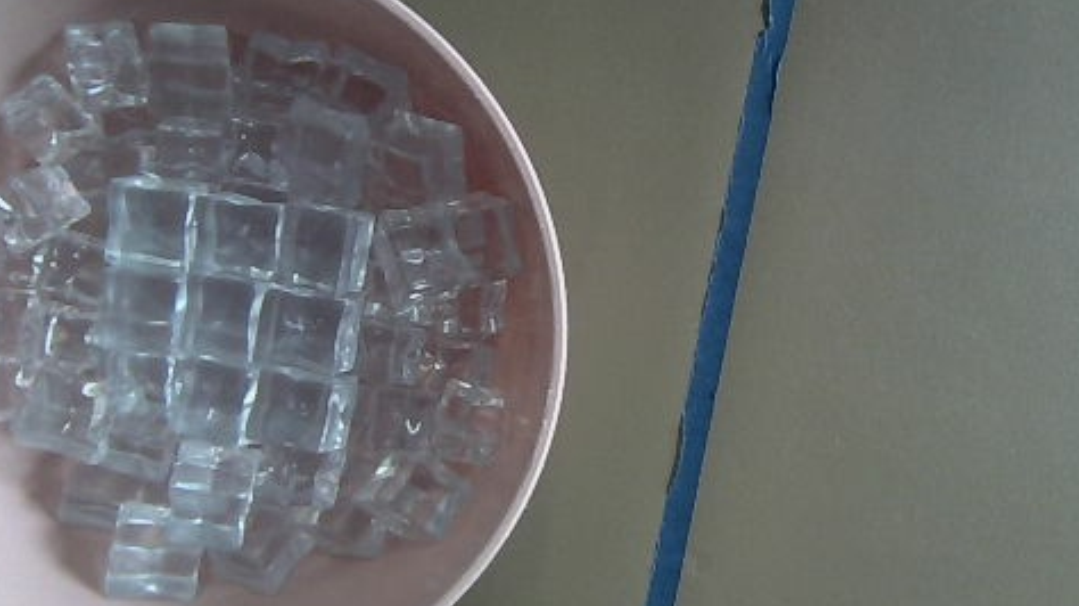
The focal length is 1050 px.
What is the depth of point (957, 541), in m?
0.37
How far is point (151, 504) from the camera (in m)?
0.32
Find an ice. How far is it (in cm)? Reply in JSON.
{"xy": [42, 119], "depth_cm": 30.6}
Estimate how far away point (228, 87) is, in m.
0.31
